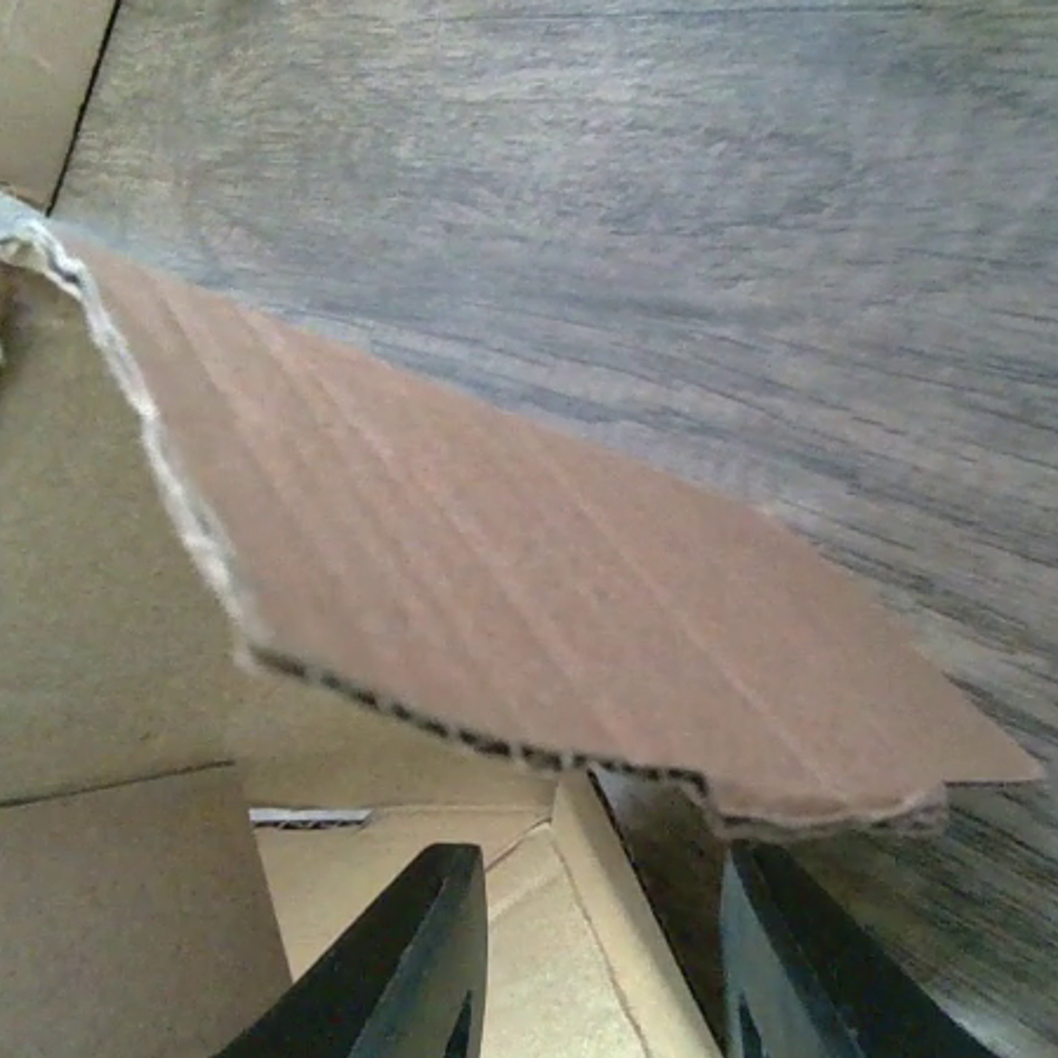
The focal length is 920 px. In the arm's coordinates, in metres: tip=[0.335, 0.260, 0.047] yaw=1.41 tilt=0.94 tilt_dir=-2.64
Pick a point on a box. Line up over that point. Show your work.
Box: at (133, 477)
Where the gripper would land: (768, 878)
Gap right in the picture ≈ -0.004 m
Gap up in the picture ≈ 0.033 m
Picture right, in the arm's axes = (cos(yaw), sin(yaw)) = (cos(1.41), sin(1.41)) = (0.160, 0.987)
Picture up, in the arm's axes = (-sin(yaw), cos(yaw)) = (-0.987, 0.160)
Move = gap right · picture right + gap up · picture up = -0.004 · (0.160, 0.987) + 0.033 · (-0.987, 0.160) = (-0.033, 0.001) m
Target = tip + move = (0.335, 0.260) + (-0.033, 0.001) = (0.302, 0.261) m
Distance to move = √((-0.033)² + 0.001²) = 0.033 m
Lined up before the move (within 0.02 m)? 0.033 ≥ 0.02, so no
